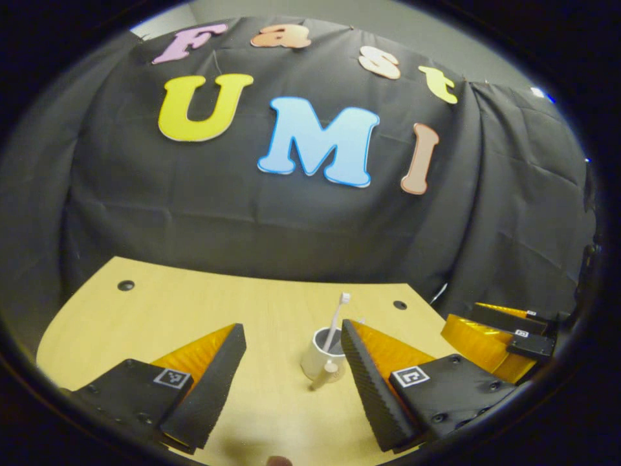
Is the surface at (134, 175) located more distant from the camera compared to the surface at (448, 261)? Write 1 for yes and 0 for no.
0
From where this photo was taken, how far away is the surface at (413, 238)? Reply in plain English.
The depth is 633 mm.
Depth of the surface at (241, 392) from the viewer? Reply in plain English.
Roughly 237 mm from the viewpoint.
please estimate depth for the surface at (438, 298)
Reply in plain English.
The camera is 656 mm from the surface at (438, 298).
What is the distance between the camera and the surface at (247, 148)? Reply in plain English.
It's roughly 504 mm from the lens.
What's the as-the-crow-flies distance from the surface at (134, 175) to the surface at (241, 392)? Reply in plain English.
~697 mm
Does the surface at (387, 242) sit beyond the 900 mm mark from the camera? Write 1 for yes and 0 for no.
0
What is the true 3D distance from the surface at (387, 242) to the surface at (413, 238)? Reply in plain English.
Just about 92 mm.
